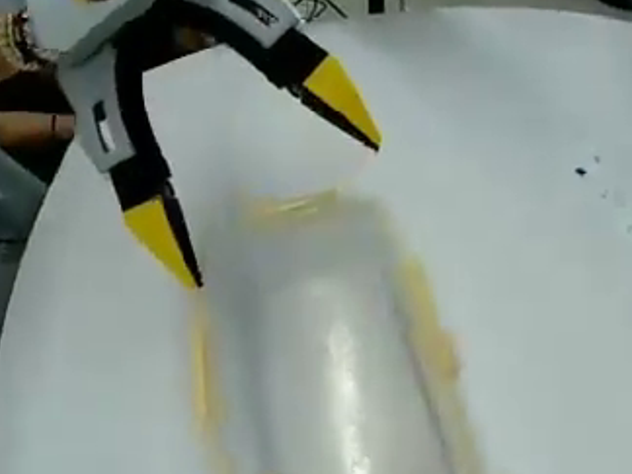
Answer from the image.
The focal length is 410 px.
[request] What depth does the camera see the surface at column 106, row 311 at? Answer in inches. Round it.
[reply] 12 in
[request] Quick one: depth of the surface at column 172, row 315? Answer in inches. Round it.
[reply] 12 in
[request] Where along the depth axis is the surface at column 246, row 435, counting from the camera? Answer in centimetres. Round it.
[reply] 23 cm
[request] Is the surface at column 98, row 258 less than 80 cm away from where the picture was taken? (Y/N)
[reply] Y
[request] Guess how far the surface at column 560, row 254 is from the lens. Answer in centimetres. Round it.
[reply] 27 cm
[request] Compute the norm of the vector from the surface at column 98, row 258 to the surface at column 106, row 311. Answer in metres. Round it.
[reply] 0.07 m
